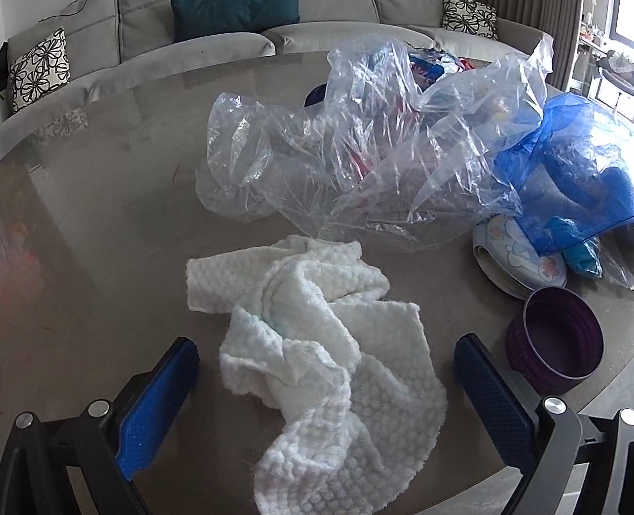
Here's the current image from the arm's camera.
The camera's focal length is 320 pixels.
> I need to know which is nearer the camera, the surface at 223,287 or the surface at 152,183.
Going with the surface at 223,287.
> Find the distance between the surface at 385,246 and the camera. Roughly is fine.
Approximately 14cm.
> distance from the surface at 83,161 to the surface at 385,246? Roughly is fine.
Close to 31cm.
> does the surface at 174,356 sit further than 20cm away from the lens
no
> Which is closer to where the photo was taken from, the surface at 167,25 or the surface at 448,496?
Closer: the surface at 448,496
> Based on this photo, what's the distance between the surface at 174,356 and the surface at 223,287? Roughly is fine.
Roughly 3cm.
